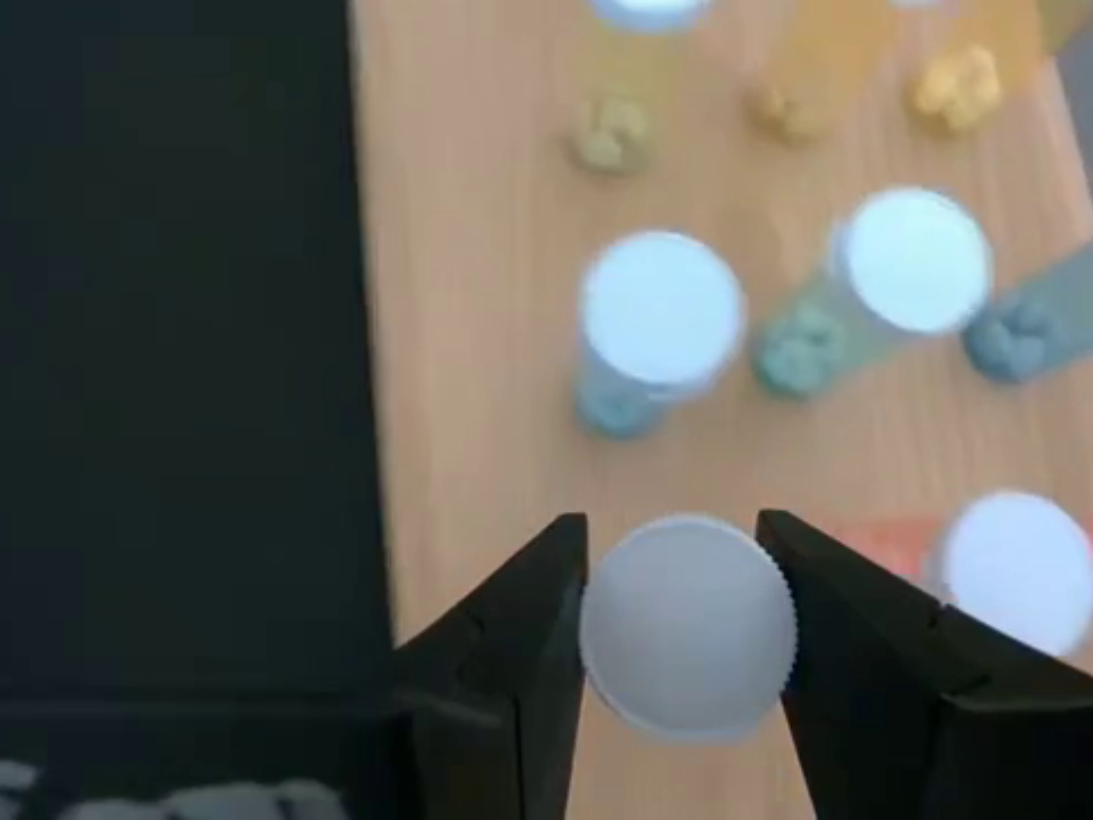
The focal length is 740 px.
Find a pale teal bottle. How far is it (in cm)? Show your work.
Position in the image: (896, 292)
Endpoints: (834, 225), (892, 352)
Span in pixels = √((892 − 834)² + (352 − 225)²) = 140 px
Actual span ≈ 2.5 cm
Distance from the camera = focal length × actual span / span in pixels = 740 × 2.5 / 140 = 13.2 cm
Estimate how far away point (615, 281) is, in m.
0.12
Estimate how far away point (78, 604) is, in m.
0.16
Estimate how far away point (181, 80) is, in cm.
19.0
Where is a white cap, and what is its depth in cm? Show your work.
Position in the image: (688, 616)
Endpoints: (687, 515), (687, 741)
Span in pixels = 741 − 515 = 226 px
Actual span ≈ 2.6 cm
Distance from the camera = focal length × actual span / span in pixels = 740 × 2.6 / 226 = 8.5 cm
